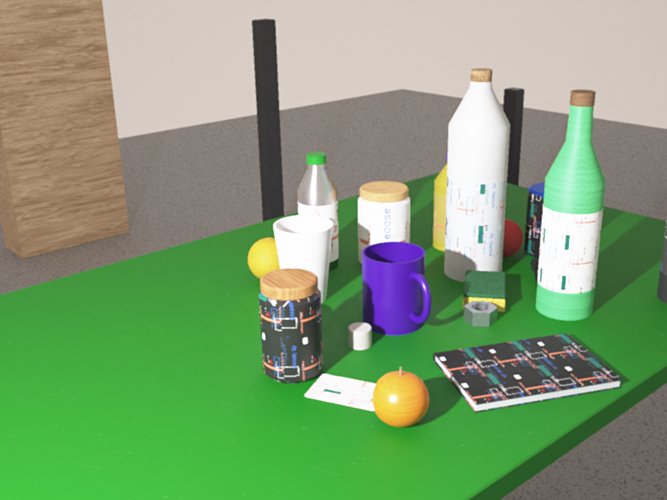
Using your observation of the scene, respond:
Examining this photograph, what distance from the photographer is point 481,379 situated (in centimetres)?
90.8

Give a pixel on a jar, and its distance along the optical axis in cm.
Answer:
(291, 325), 89.6 cm

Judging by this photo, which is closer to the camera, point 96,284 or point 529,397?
point 529,397

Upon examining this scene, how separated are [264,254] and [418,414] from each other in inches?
17.37

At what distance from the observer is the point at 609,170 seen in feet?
14.78

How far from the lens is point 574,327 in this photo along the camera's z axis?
105.2 cm

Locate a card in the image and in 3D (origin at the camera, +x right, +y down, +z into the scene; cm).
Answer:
(343, 392), at (1.1, 16.3, 90.7)

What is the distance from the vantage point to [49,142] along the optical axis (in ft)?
10.88

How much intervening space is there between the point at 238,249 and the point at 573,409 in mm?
669

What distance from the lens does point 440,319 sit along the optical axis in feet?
3.55

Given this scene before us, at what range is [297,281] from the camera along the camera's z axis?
2.967 feet

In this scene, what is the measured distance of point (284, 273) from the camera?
3.039 ft

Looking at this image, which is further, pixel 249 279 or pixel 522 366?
pixel 249 279

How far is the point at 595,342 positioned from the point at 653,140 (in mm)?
4590

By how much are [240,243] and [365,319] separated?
0.40 metres

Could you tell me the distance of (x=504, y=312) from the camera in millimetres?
1099

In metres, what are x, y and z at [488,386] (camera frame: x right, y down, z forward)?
(0.175, 0.154, 0.894)

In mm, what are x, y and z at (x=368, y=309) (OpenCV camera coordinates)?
(46, 79, 1047)
